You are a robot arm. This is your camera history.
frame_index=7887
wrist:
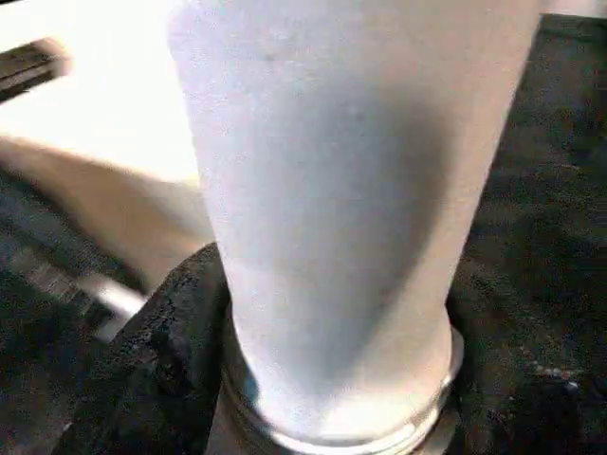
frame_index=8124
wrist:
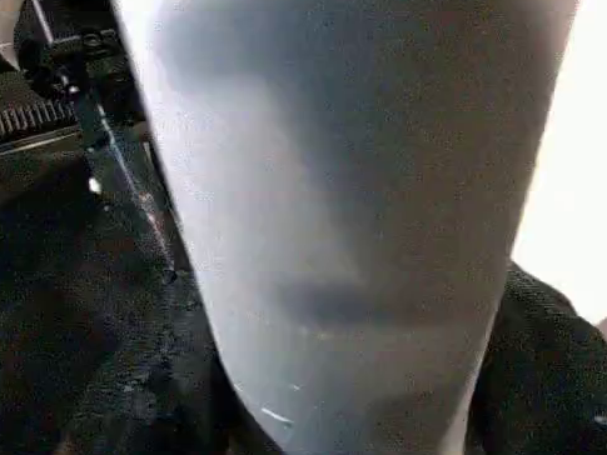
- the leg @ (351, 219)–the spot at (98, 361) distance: 152 mm
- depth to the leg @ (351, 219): 53 mm
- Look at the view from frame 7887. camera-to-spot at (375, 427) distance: 74 mm
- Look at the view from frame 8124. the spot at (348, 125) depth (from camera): 48 mm
